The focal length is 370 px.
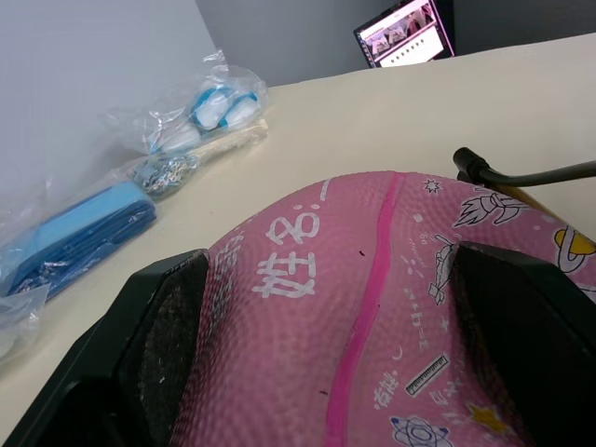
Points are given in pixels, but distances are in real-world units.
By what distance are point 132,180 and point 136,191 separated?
2.85 inches

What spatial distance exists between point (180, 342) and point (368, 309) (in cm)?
4.1

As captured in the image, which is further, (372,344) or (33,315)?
(33,315)

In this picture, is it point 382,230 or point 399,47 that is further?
point 399,47

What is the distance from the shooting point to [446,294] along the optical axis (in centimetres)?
9.3

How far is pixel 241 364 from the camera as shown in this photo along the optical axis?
0.230 feet

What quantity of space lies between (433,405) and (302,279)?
38 millimetres

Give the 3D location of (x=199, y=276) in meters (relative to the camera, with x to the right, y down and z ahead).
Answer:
(-0.026, 0.014, 0.096)

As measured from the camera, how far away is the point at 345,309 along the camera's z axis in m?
0.08

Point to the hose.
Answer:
(536,179)

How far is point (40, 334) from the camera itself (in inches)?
13.89

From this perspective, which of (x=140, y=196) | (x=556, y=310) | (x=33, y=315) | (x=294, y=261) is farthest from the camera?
(x=140, y=196)

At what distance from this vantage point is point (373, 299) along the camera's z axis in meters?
0.08

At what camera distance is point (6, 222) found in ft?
1.56

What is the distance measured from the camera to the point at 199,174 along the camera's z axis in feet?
1.74

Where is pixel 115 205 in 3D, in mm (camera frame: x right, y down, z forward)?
(-227, -21, 448)

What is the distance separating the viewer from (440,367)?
82 mm
